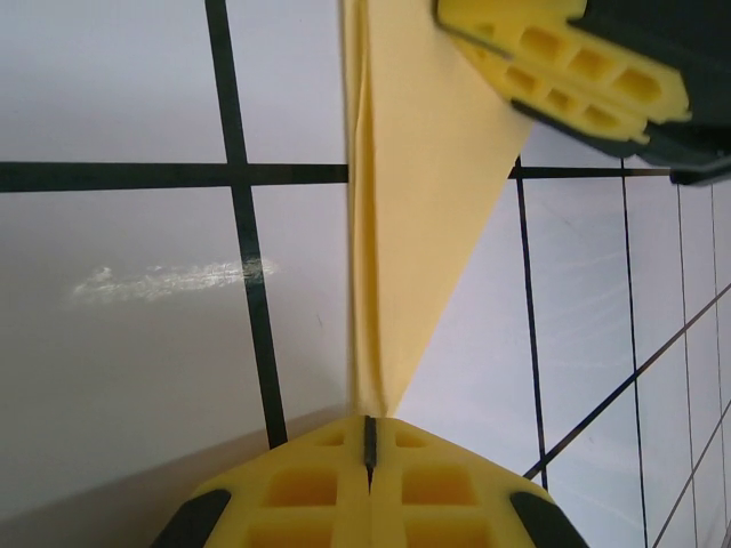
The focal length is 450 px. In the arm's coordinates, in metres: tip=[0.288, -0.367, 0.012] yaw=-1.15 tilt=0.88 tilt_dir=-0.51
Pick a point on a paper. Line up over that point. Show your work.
Paper: at (435, 142)
Going straight down, the gripper lands at: (351, 434)
Error right in the image ≈ 0.028 m
Error up in the image ≈ 0.070 m
Image right, in the arm's axes = (cos(yaw), sin(yaw)) = (cos(-1.15), sin(-1.15)) = (0.408, -0.913)
Image up, in the arm's axes = (-sin(yaw), cos(yaw)) = (0.913, 0.408)
Move = error right × image right + error up × image up = 0.028 × (0.408, -0.913) + 0.070 × (0.913, 0.408) = (0.075, 0.003) m
New position = tip + move = (0.288, -0.367) + (0.075, 0.003) = (0.363, -0.364) m
Length of the move = √(0.075² + 0.003²) = 0.075 m
Already lined up (within 0.02 m)? 0.075 ≥ 0.02, so no
